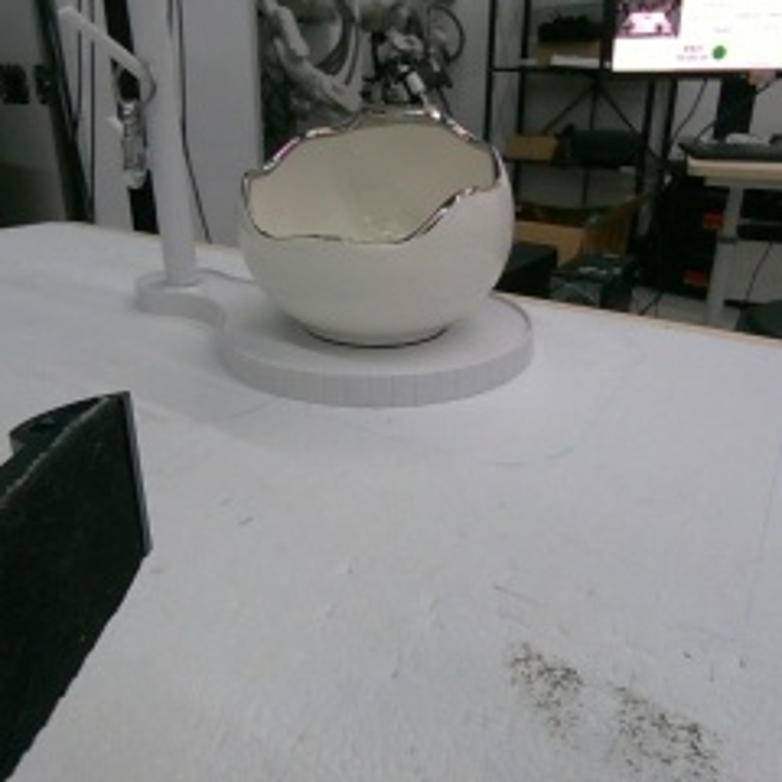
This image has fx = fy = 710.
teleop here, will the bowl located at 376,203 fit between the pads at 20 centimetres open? Yes.
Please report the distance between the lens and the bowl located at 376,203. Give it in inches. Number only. 15.2
